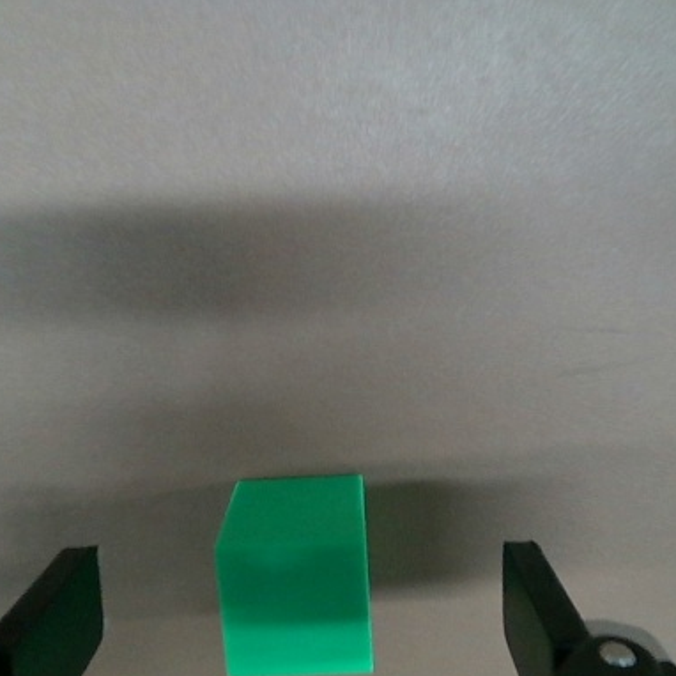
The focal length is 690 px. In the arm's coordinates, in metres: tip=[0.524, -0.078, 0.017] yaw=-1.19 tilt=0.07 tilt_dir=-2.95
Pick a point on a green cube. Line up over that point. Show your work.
Green cube: at (296, 577)
Spot straight below the gripper: (302, 556)
Gap right in the picture ≈ 0.001 m
Gap up in the picture ≈ 0.004 m
Picture right, in the arm's axes = (cos(yaw), sin(yaw)) = (cos(-1.19), sin(-1.19)) = (0.372, -0.928)
Picture up, in the arm's axes = (-sin(yaw), cos(yaw)) = (0.928, 0.372)
Move = gap right * picture right + gap up * picture up = 0.001 * (0.372, -0.928) + 0.004 * (0.928, 0.372) = (0.004, 0.001) m
New position = tip + move = (0.524, -0.078) + (0.004, 0.001) = (0.528, -0.077) m
Length of the move = sqrt(0.004^2 + 0.001^2) = 0.004 m
Lined up before moving (within 0.02 m)? 0.004 < 0.02, so yes
